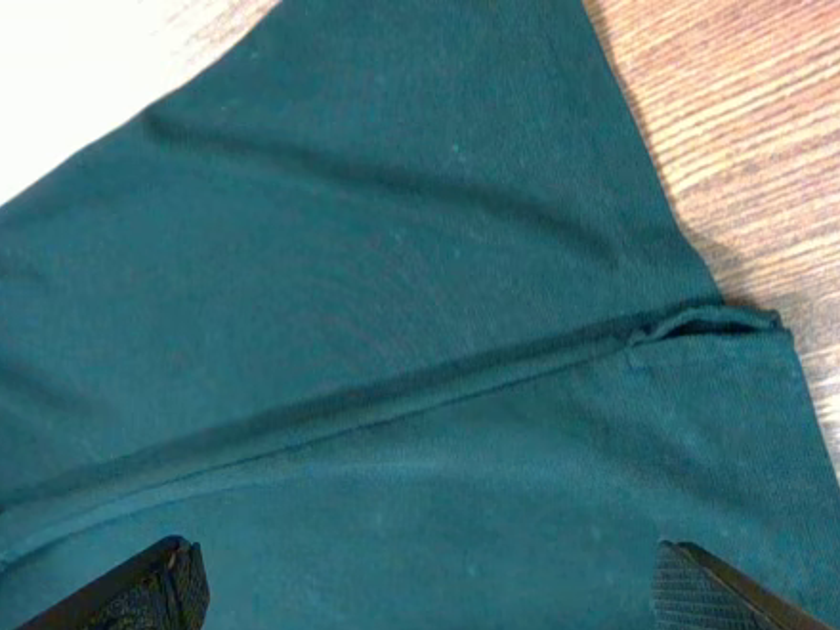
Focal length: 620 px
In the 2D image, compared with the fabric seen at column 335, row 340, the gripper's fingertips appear lower.
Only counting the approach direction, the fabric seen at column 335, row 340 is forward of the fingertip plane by 0.169 meters.
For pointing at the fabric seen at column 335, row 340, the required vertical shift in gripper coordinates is down.
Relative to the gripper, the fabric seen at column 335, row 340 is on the left.
